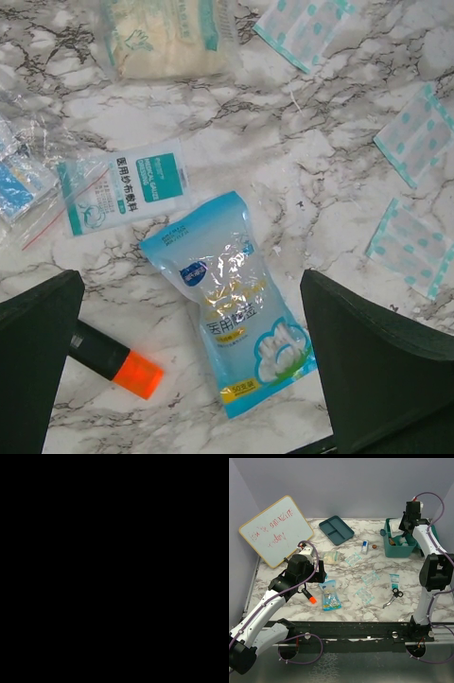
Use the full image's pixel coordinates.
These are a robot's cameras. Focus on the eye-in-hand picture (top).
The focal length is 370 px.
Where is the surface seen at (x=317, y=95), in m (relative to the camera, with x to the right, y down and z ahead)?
(0.084, -0.123, 0.351)

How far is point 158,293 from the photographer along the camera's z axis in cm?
30.1

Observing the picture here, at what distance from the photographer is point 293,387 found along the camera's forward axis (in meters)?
0.329

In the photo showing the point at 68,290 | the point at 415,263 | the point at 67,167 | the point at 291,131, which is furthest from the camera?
the point at 415,263

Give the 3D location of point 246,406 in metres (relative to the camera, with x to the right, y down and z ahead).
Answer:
(0.016, 0.148, 0.305)

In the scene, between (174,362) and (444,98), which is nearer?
(174,362)

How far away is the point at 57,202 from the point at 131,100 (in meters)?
0.104

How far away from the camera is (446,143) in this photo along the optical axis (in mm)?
388

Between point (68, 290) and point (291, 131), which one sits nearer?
point (68, 290)

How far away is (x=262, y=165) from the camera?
0.332m

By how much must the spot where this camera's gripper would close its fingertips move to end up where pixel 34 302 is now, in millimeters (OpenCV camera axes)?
(-43, 1, -42)

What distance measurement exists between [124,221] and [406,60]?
1.052ft

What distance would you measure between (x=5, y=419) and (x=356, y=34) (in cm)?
40.6

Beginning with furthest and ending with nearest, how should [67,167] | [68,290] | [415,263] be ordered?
[415,263], [67,167], [68,290]

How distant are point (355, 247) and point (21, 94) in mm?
314

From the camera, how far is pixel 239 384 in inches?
11.71

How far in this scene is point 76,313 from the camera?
0.139 meters

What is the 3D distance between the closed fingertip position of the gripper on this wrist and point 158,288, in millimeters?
162

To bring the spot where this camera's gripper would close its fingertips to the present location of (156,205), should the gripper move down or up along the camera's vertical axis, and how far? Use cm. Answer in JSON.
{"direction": "up", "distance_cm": 3.8}

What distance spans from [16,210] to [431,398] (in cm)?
28.1

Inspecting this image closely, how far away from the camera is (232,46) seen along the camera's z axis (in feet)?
1.015

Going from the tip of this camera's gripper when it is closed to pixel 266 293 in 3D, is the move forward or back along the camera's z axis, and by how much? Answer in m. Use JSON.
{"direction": "forward", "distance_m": 0.153}

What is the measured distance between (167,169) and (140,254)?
0.074 m

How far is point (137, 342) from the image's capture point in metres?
0.295

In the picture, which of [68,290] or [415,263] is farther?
[415,263]

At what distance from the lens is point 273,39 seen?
1.120 feet

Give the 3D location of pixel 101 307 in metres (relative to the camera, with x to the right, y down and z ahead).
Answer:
(-0.100, 0.064, 0.289)
